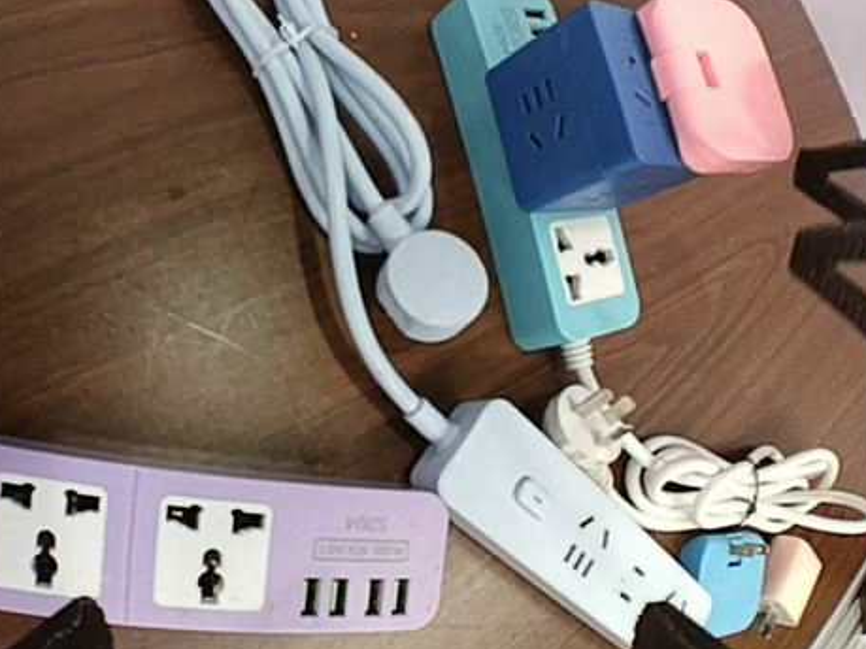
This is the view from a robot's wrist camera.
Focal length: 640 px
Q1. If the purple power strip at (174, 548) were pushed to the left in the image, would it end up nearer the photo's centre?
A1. No

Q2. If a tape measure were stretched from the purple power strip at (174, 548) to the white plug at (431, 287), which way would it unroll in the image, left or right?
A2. Right

